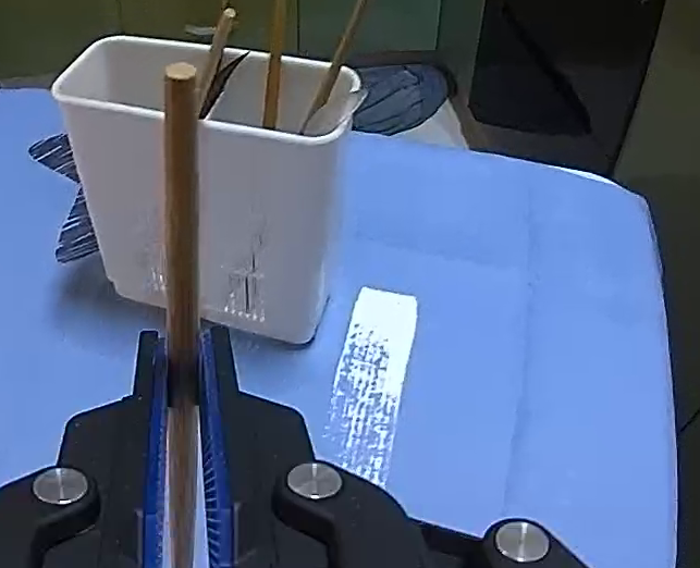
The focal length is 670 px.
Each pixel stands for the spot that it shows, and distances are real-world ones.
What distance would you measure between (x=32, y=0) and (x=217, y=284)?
1.54 meters

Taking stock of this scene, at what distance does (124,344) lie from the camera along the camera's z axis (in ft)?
1.29

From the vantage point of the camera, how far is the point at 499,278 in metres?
0.46

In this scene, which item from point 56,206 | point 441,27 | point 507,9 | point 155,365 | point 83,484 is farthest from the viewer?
point 441,27

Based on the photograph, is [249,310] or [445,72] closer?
[249,310]

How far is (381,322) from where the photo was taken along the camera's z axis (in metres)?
0.42

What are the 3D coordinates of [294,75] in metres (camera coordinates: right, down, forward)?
(-0.026, -0.105, 0.327)

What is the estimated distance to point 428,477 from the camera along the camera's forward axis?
357 mm

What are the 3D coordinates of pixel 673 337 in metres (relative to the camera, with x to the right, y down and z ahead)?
(0.496, 0.093, 0.932)

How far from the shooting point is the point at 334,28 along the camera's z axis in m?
1.77

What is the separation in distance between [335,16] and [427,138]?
1.366 ft

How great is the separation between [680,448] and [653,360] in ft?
2.01

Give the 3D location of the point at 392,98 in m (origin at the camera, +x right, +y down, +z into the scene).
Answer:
(0.131, -0.511, 1.838)

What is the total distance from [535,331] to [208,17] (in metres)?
1.52

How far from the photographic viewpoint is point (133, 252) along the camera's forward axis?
0.38 metres

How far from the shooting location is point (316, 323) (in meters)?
0.40

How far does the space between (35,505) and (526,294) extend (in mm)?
404

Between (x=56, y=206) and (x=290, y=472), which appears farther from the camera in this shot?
(x=56, y=206)

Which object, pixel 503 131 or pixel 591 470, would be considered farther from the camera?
pixel 503 131

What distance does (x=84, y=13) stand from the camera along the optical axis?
1577 mm

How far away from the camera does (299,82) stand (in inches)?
12.93

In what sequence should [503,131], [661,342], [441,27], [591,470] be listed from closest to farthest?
[591,470] → [661,342] → [503,131] → [441,27]
